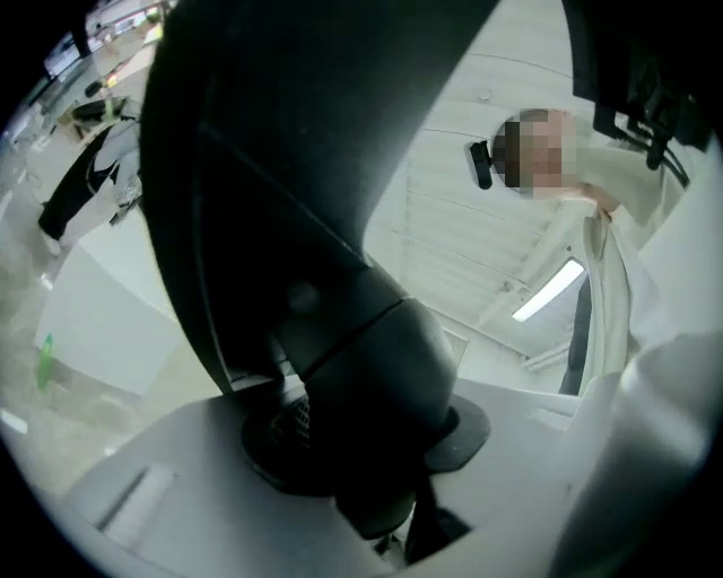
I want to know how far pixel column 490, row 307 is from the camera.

Around 7.3 ft

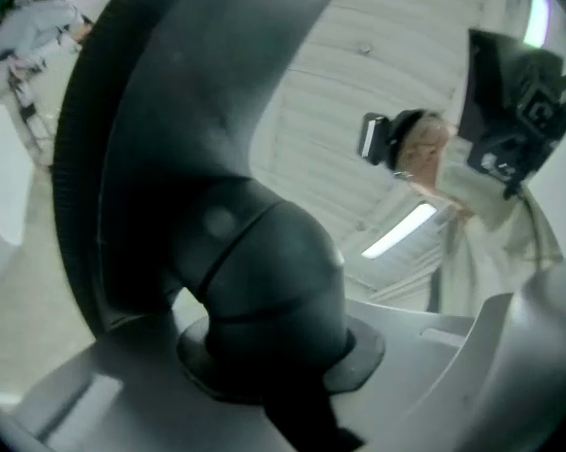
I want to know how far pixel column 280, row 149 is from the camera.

Around 6.1 ft

